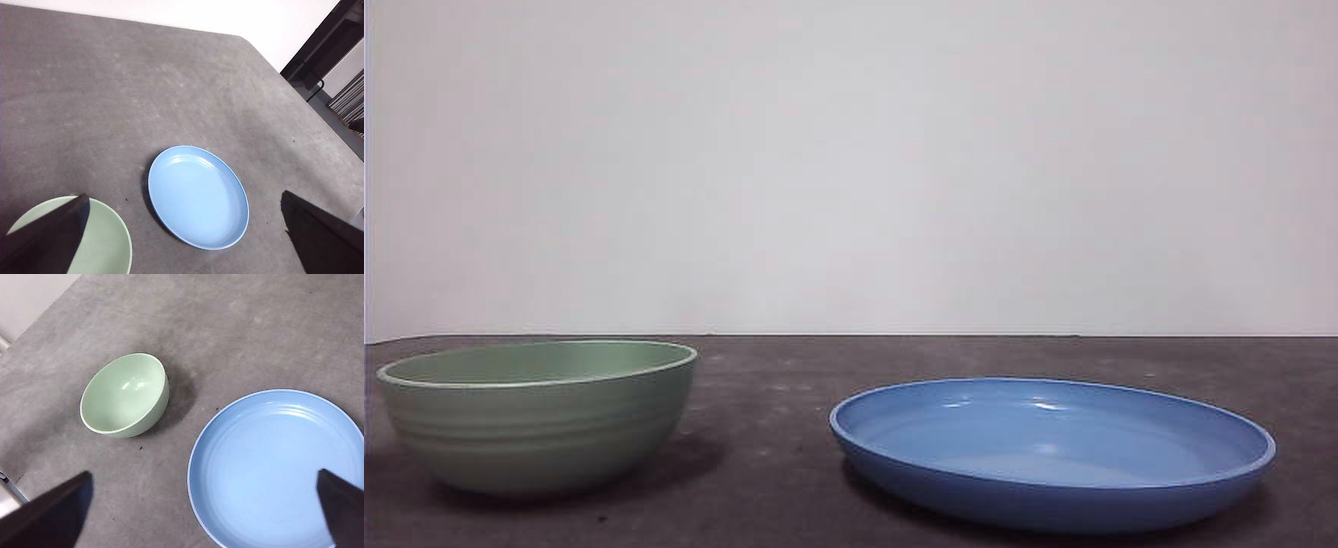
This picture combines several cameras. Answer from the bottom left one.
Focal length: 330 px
In this photo, does the point at (x=55, y=334) lie less than 200 cm from the point the shot was taken from?
a) Yes
b) No
a) Yes
Could you estimate how far the bowl at (x=126, y=393) is from the camera?
a) 31.5 cm
b) 54.9 cm
b) 54.9 cm
What depth does the camera see the plate at (x=281, y=475) at?
a) 137.0 cm
b) 37.5 cm
c) 261.8 cm
d) 71.7 cm
b) 37.5 cm
From where this photo was taken, how far away is the point at (x=186, y=524)?
a) 4.9 cm
b) 39.6 cm
c) 9.8 cm
d) 19.7 cm
b) 39.6 cm
Check whether the distance from the camera to the point at (x=321, y=449) exceeds 20 cm.
a) No
b) Yes
b) Yes
The plate at (x=281, y=475) is how far from the bowl at (x=126, y=393)?
a) 28.7 cm
b) 15.2 cm
a) 28.7 cm
How far off is the point at (x=295, y=515) from the point at (x=321, y=449)?
a) 15.6 cm
b) 8.1 cm
b) 8.1 cm
